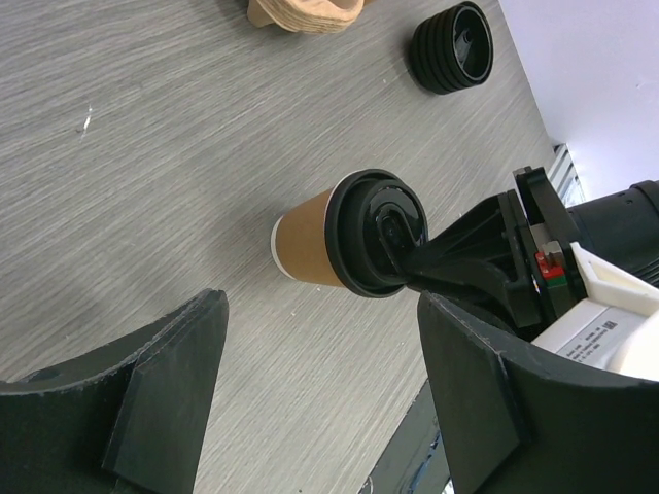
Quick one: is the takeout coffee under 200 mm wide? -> yes
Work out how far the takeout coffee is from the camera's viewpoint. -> ~281 mm
